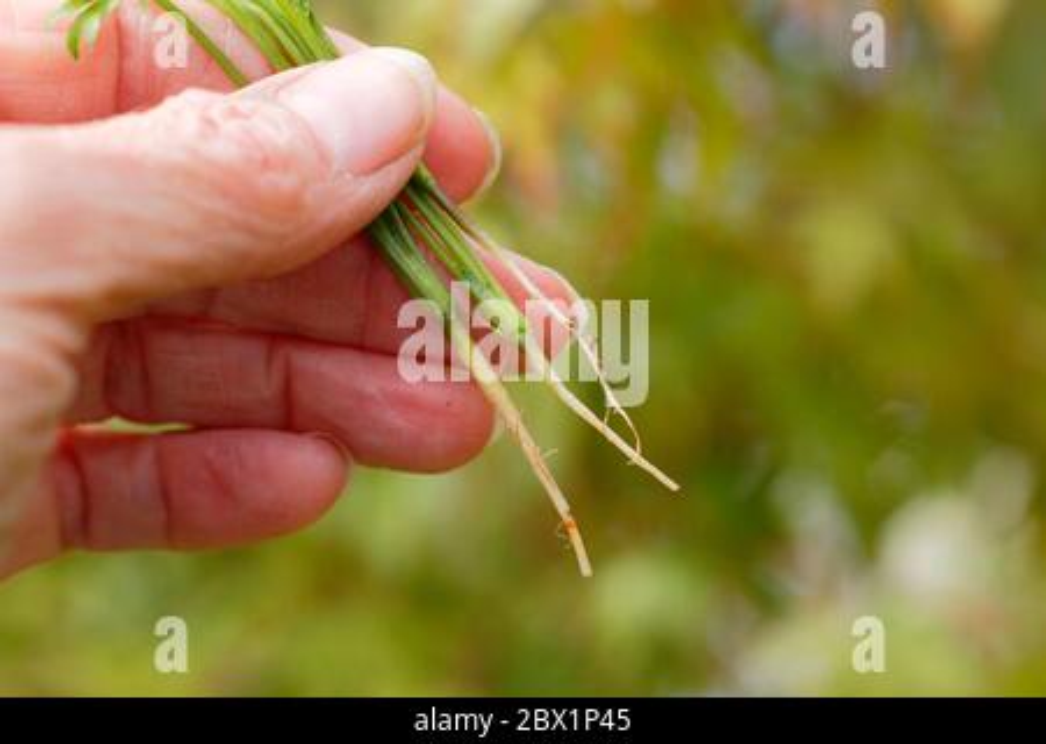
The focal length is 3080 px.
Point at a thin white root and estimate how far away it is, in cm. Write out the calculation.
Location: (521, 440)
Edges: (456, 324), (591, 575)
Size in pixels = √((591 - 456)² + (575 - 324)²) = 285 px
True size ≈ 2.9 cm
Depth = focal length · true size / size in pixels = 3080 · 2.9 / 285 = 31.3 cm
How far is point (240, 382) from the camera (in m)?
0.35
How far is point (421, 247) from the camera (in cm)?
32.1
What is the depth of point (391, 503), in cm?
42.1
